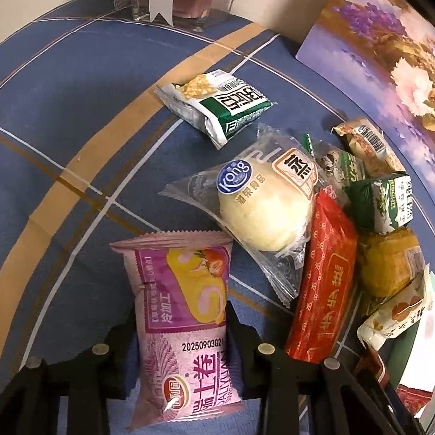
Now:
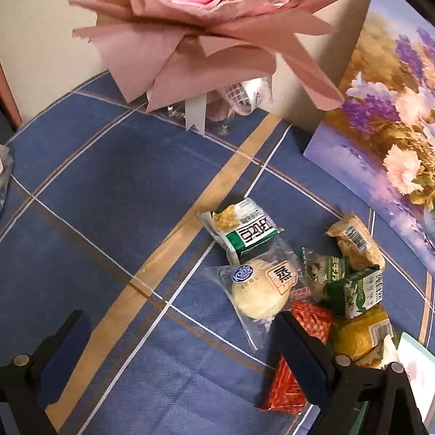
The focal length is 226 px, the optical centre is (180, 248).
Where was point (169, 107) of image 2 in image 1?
[134, 9]
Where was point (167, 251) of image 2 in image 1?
[115, 132]
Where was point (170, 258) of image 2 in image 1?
[117, 140]
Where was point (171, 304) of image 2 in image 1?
[115, 201]
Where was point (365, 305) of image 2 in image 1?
[398, 220]
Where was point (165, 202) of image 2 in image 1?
[117, 83]
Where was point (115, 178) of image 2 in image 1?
[61, 73]
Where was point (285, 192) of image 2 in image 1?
[277, 82]
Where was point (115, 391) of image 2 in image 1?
[39, 342]
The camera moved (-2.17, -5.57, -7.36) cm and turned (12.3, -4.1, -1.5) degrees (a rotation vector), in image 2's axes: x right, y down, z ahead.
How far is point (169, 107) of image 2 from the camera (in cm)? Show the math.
Match in image 1: (134, 9)
Lens distortion: too large to triangulate
Estimated depth: about 32.0 cm
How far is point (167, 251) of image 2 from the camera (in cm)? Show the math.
Match in image 1: (115, 132)
Lens distortion: too large to triangulate
Estimated depth: about 23.5 cm
